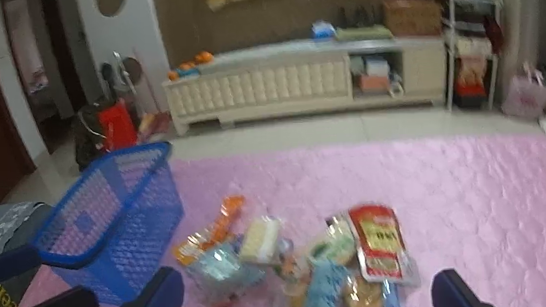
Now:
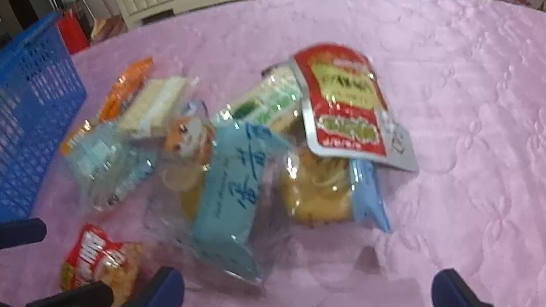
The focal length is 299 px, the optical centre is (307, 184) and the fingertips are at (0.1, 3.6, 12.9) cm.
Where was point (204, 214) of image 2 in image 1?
out of view
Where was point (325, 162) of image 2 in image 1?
[370, 283]
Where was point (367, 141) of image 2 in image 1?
[392, 271]
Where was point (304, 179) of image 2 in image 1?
[358, 291]
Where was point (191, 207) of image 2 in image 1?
[298, 305]
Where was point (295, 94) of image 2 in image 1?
[351, 241]
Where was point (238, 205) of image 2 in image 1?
[327, 305]
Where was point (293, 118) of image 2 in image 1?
[351, 256]
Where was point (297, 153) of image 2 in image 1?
[354, 277]
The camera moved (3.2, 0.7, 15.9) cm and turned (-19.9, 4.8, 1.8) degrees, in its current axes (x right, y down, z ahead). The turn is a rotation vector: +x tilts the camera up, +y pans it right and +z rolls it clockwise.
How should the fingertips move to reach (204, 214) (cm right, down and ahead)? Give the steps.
Match in image 1: out of view, so can't triangulate
Estimated depth ~ 15.4 cm
Right of the camera ~ -5.6 cm
Down from the camera ~ 1.6 cm
From the fingertips = (right, down, depth) - fingertips = (-5.6, 1.6, 15.4) - (0.1, 3.6, 12.9) = (-5.7, -2.0, 2.5) cm
Between the fingers? no
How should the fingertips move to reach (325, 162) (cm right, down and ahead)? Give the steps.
Match in image 1: (370, 283)
Lens distortion: too large to triangulate
Estimated depth ~ 17.3 cm
Right of the camera = (x - centre x) * depth / focal length = (325 - 307) * 17.3 / 299 = 1.0 cm
Down from the camera = (y - centre y) * depth / focal length = (162 - 184) * 17.3 / 299 = -1.3 cm
From the fingertips = (right, down, depth) - fingertips = (1.0, -1.3, 17.3) - (0.1, 3.6, 12.9) = (0.9, -4.9, 4.4) cm
Between the fingers? no
